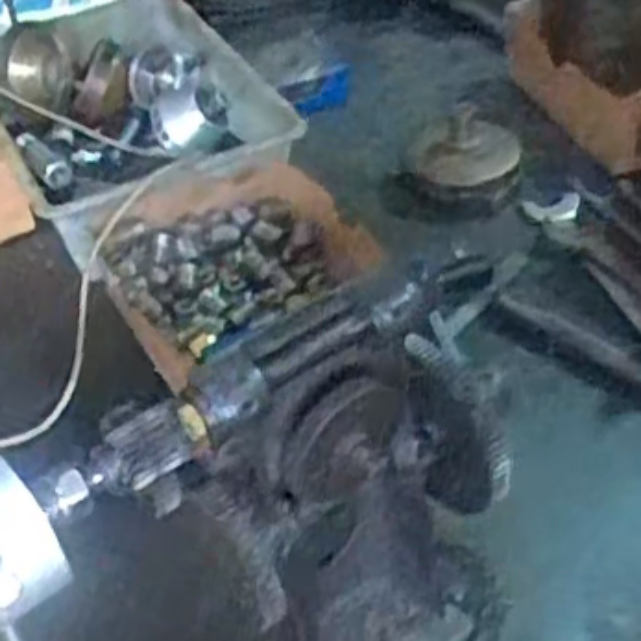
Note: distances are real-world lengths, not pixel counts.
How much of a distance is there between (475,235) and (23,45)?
1.148 ft

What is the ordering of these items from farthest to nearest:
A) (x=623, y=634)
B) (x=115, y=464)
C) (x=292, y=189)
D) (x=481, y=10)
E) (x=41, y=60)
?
(x=481, y=10) → (x=41, y=60) → (x=292, y=189) → (x=623, y=634) → (x=115, y=464)

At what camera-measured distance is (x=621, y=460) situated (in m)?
0.56

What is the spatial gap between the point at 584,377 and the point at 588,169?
0.625ft

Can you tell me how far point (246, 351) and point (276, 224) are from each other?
0.30 meters

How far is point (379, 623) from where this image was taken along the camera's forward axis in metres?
0.49

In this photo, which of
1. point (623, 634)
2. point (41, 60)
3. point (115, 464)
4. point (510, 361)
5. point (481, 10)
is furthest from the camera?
point (481, 10)

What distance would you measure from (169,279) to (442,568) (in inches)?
9.91

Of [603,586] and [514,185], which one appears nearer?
[603,586]

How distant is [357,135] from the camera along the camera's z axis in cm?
80.2

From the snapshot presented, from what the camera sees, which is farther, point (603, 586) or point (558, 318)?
point (558, 318)

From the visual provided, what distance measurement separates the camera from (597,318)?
25.06 inches

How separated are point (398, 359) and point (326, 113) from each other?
1.435 ft

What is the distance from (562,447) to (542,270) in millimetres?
146

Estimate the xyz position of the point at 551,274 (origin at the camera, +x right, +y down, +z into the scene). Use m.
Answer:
(0.137, -0.028, 0.669)

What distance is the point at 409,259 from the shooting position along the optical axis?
27.32 inches

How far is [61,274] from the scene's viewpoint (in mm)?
736

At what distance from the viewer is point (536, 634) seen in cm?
49.2

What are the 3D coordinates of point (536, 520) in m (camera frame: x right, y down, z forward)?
(0.101, 0.093, 0.530)

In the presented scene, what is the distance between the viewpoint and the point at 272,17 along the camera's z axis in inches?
38.48

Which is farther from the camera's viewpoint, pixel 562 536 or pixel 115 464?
pixel 562 536

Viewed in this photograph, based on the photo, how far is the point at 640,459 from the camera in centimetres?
55.9

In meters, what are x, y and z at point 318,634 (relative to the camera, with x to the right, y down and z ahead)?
(-0.001, 0.133, 0.479)
